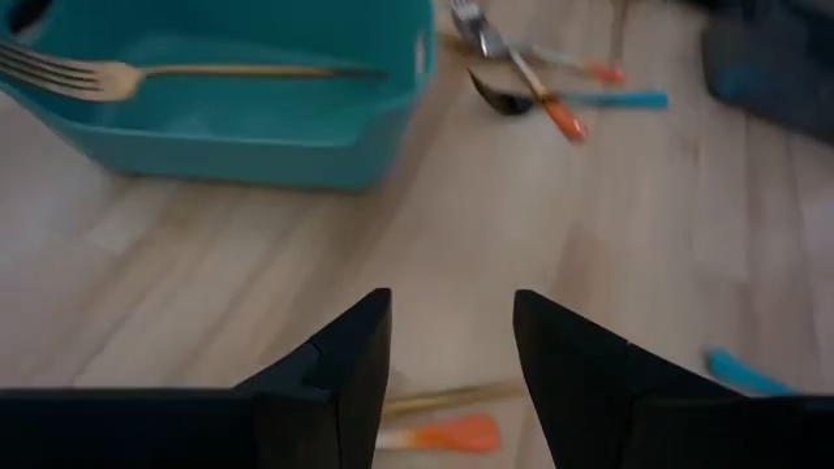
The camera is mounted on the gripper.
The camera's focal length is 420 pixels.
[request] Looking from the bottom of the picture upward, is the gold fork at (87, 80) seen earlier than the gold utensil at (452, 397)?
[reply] No
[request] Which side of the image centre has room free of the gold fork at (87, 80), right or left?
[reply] Right
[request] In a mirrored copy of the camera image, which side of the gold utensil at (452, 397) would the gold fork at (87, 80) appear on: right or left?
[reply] Right
